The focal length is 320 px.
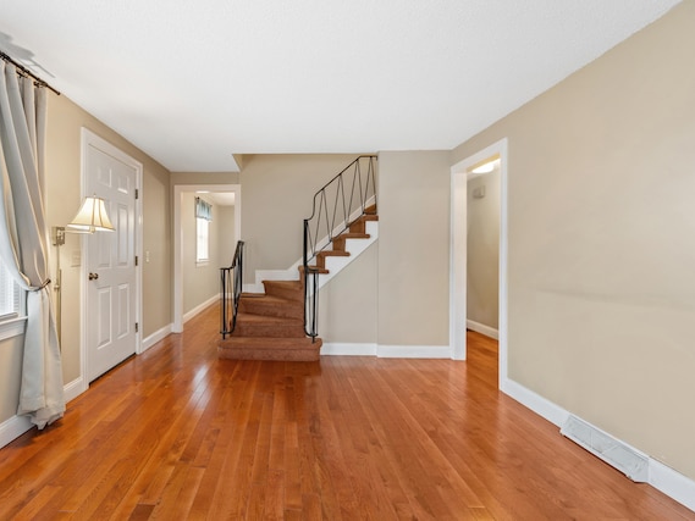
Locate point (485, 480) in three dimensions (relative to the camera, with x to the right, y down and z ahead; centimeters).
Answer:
(73, 117, 171)

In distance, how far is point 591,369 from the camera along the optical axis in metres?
2.03

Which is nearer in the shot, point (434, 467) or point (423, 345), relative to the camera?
point (434, 467)

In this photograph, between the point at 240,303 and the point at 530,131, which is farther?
the point at 240,303

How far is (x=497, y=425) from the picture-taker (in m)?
2.29

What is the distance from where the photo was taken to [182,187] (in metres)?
4.71

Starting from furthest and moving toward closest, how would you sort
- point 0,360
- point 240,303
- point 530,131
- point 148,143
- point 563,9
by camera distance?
point 240,303 > point 148,143 > point 530,131 > point 0,360 > point 563,9

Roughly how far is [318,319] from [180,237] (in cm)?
246

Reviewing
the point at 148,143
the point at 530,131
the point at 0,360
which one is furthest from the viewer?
the point at 148,143

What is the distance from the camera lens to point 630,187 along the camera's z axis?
5.86 ft

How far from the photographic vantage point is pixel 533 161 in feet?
8.17

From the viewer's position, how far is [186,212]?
591cm

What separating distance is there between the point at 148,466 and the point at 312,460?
90cm

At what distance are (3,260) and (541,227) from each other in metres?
3.54

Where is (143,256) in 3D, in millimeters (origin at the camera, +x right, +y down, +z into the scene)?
(-2484, -45, 3975)

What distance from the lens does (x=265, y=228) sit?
4801mm

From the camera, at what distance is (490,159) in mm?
3115

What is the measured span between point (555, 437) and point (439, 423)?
740mm

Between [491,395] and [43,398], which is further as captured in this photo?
[491,395]

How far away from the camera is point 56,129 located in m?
2.48

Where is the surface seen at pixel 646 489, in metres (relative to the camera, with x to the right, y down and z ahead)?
(1.51, 1.16, 1.62)

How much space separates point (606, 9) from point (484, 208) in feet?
11.2

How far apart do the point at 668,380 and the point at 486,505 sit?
3.63 feet
